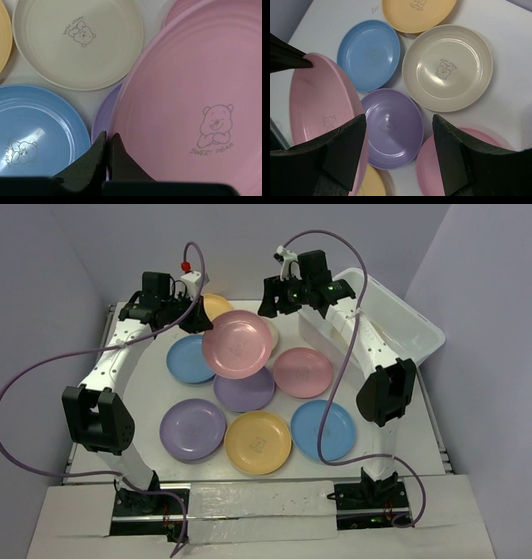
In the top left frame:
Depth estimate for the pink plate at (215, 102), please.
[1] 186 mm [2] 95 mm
[1] 186 mm
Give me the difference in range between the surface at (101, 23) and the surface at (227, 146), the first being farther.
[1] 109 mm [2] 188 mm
[2] 188 mm
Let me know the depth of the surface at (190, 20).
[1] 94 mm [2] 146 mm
[2] 146 mm
